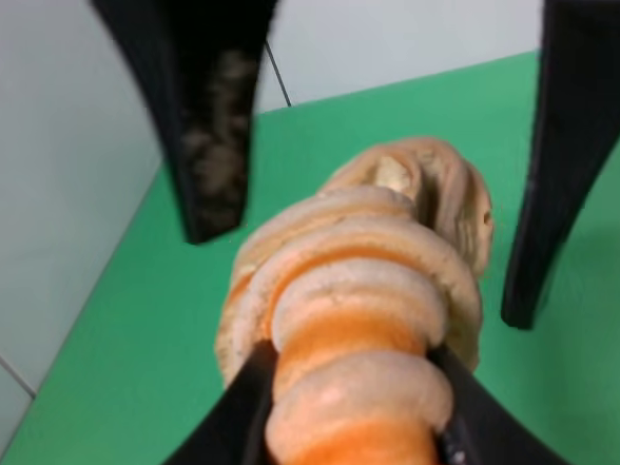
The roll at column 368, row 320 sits 104 mm from the camera.
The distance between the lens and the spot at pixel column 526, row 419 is 340 mm.
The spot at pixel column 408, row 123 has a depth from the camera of 606 mm.
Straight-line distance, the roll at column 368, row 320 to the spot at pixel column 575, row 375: 286 mm.
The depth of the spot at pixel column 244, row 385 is 102 mm.
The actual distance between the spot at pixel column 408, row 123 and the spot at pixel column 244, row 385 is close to 530 mm.
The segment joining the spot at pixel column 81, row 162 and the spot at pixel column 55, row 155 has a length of 36 mm.
